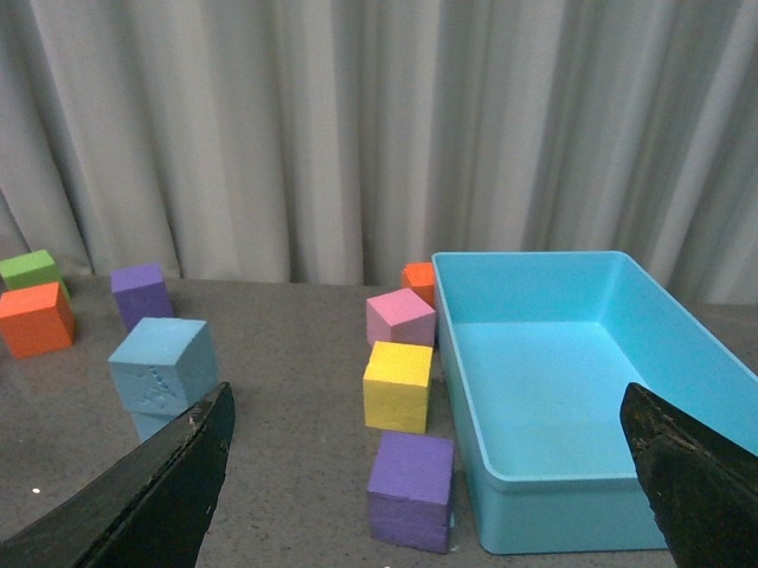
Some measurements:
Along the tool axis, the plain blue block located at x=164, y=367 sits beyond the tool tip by 21 centimeters.
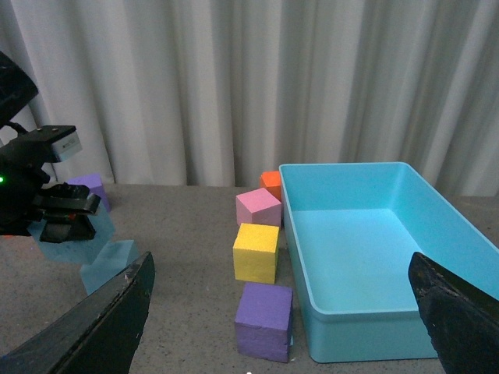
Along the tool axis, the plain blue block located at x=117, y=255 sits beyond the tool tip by 24 centimeters.
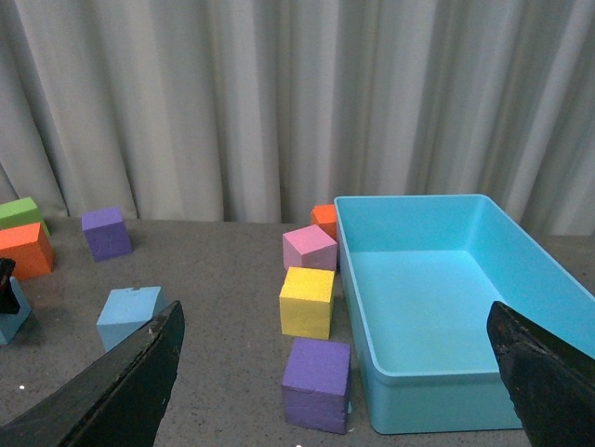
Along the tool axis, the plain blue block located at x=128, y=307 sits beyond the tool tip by 24 centimeters.
